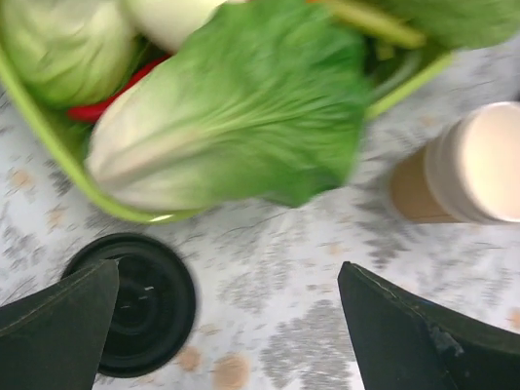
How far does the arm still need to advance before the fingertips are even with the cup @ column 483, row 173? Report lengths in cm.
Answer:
The cup @ column 483, row 173: 11.7 cm.
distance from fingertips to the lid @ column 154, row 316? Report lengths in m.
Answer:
roughly 0.098 m
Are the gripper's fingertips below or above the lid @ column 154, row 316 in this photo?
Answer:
The gripper's fingertips appear above the lid @ column 154, row 316 in the photo.
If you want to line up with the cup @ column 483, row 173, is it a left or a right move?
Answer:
From what I can see, right.
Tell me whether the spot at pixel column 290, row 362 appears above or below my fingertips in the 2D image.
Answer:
In the 2D image, the spot at pixel column 290, row 362 is below the fingertips.
